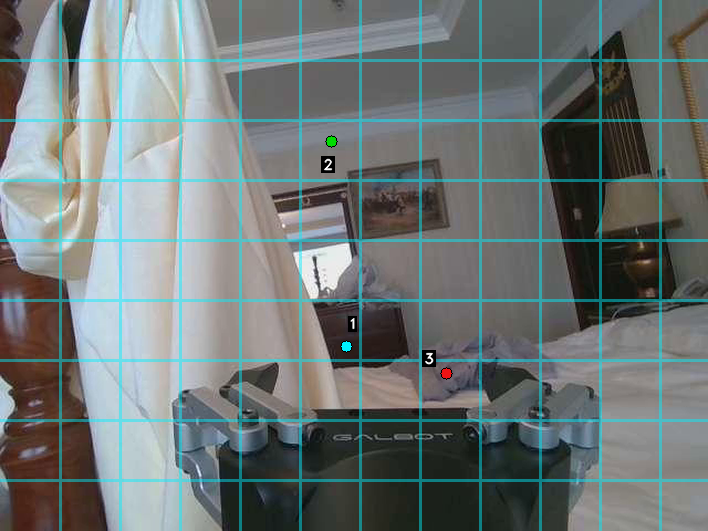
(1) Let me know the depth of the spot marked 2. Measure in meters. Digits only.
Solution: 3.75
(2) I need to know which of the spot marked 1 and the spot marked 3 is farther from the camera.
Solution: spot marked 1
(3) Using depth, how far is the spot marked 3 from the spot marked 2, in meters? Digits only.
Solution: 2.95
